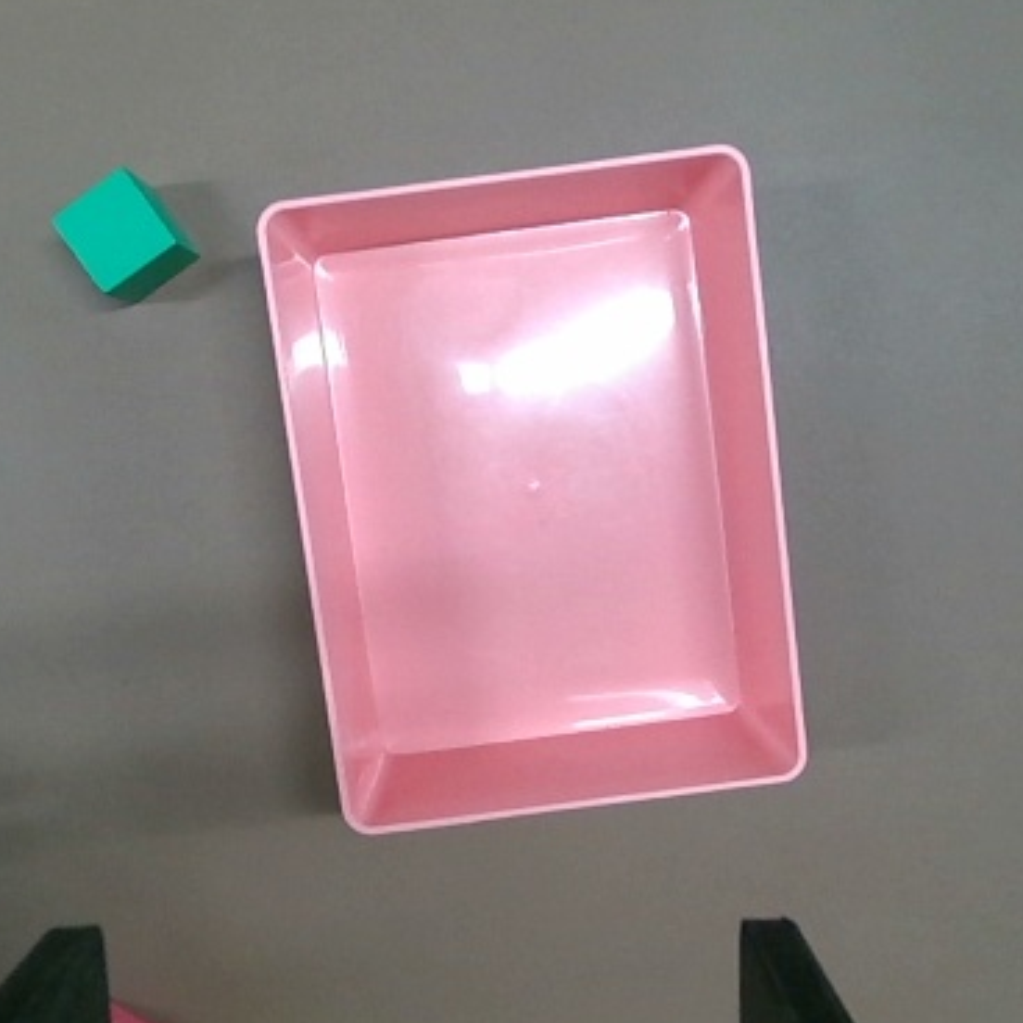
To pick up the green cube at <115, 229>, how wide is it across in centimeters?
5.5
